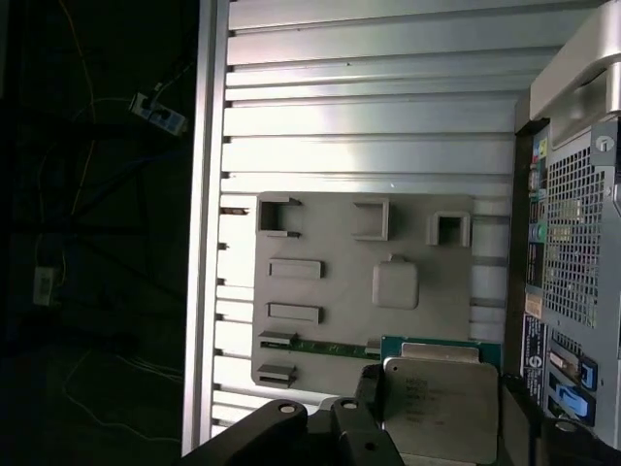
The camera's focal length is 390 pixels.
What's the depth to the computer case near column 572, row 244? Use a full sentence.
The picture puts the computer case near column 572, row 244 at a depth of 25.4 centimeters.
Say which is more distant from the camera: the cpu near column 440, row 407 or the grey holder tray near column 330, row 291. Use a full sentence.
Between the grey holder tray near column 330, row 291 and the cpu near column 440, row 407, the one that lies farther from the camera is the grey holder tray.
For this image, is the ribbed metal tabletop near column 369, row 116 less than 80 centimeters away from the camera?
Yes.
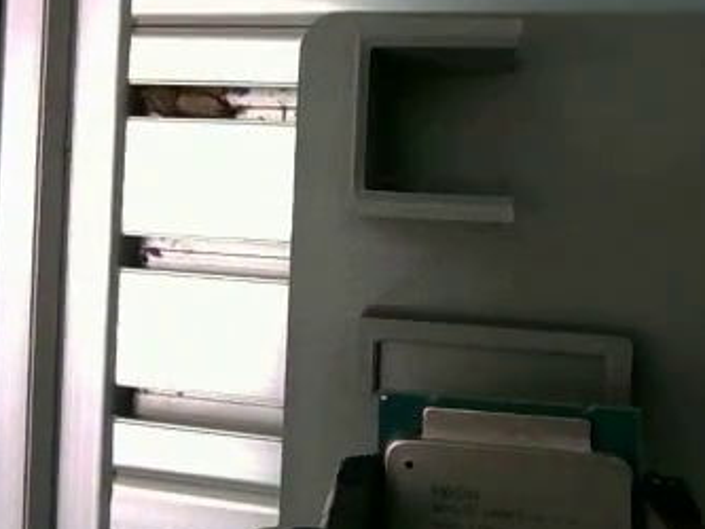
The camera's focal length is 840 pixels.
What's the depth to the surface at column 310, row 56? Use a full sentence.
The picture puts the surface at column 310, row 56 at a depth of 20.3 centimeters.
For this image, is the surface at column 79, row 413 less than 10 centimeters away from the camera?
No.
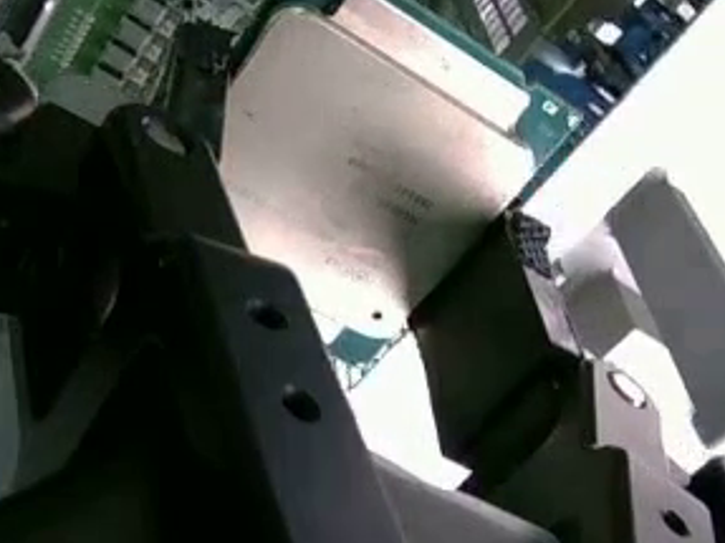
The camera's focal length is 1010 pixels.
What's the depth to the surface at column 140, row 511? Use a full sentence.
The picture puts the surface at column 140, row 511 at a depth of 7.6 centimeters.
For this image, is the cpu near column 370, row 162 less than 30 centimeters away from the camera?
Yes.
